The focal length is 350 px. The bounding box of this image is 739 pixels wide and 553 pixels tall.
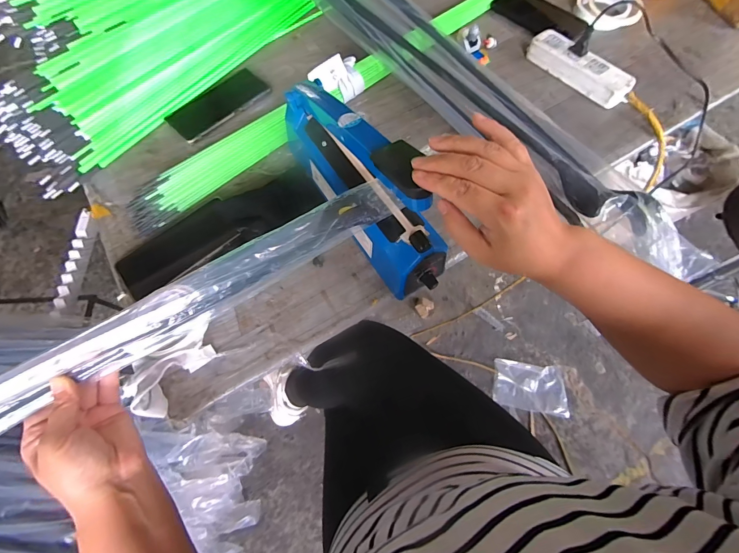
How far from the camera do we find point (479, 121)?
0.881ft

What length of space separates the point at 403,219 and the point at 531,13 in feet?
1.814

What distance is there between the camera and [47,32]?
632mm

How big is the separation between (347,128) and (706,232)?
134.3cm

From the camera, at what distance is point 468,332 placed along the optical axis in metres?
1.166

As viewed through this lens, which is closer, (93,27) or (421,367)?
(421,367)

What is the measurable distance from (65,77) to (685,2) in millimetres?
1077

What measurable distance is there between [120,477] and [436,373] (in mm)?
423

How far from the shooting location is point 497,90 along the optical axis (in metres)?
0.522

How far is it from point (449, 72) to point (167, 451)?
715 mm

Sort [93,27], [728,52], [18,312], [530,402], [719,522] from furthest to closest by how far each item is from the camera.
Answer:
[18,312] → [530,402] → [93,27] → [728,52] → [719,522]

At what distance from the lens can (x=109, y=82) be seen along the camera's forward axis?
57.4cm

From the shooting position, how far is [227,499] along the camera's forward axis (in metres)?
0.517

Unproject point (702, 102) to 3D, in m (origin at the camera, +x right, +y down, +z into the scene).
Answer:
(0.502, -0.263, 0.521)

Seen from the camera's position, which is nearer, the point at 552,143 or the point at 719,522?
the point at 719,522

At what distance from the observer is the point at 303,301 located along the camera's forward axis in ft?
1.417

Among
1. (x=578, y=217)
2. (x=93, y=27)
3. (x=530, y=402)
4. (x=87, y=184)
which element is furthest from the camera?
(x=530, y=402)

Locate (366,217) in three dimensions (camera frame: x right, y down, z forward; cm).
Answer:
(-0.3, -6.0, 35.5)

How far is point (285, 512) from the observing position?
1007 mm

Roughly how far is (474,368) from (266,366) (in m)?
0.877

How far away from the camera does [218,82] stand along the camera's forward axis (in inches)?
22.73

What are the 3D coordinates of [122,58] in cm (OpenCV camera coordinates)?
(-42.3, -37.3, 59.7)

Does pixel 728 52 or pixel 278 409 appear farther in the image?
pixel 278 409
